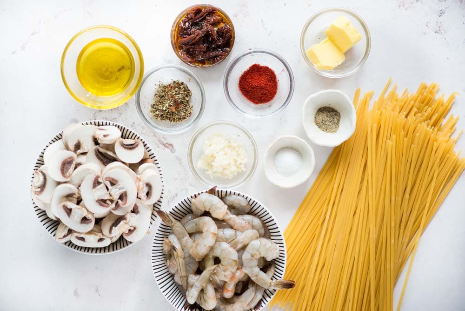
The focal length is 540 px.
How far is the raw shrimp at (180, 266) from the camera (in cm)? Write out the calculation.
Edge pixels: (177, 247), (186, 290)
Real span ≈ 4.5 cm
Span in pixels = √((186 − 177)² + (290 − 247)²) = 44 px
Distance = focal length × real span / span in pixels = 540 × 4.5 / 44 = 55.2 cm
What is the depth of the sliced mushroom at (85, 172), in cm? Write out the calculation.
Edge pixels: (68, 182), (98, 164)
Real span ≈ 3.4 cm
Span in pixels = √((98 − 68)² + (182 − 164)²) = 35 px
Distance = focal length × real span / span in pixels = 540 × 3.4 / 35 = 52.5 cm
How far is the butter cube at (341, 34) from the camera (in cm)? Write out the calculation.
Edge pixels: (332, 22), (353, 46)
Real span ≈ 3.5 cm
Span in pixels = √((353 − 332)² + (46 − 22)²) = 32 px
Distance = focal length × real span / span in pixels = 540 × 3.5 / 32 = 59.1 cm
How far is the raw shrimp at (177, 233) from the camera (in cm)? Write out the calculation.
Edge pixels: (159, 210), (189, 253)
Real span ≈ 5.4 cm
Span in pixels = √((189 − 159)² + (253 − 210)²) = 52 px
Distance = focal length × real span / span in pixels = 540 × 5.4 / 52 = 56.1 cm
